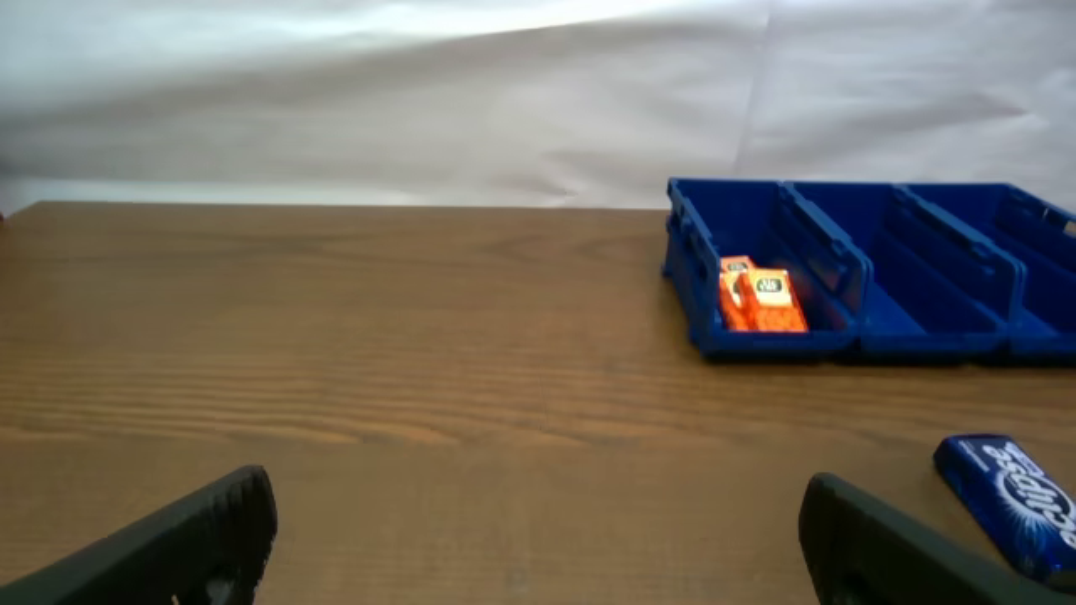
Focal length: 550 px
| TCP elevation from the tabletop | 162 mm |
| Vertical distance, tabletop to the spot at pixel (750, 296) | 36 mm |
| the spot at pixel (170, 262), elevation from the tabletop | 0 mm |
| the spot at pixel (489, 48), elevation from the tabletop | 166 mm |
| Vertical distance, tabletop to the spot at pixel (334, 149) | 70 mm |
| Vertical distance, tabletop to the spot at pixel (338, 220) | 0 mm |
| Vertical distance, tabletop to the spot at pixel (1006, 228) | 51 mm |
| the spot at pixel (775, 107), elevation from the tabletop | 115 mm |
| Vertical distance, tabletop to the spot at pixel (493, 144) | 75 mm |
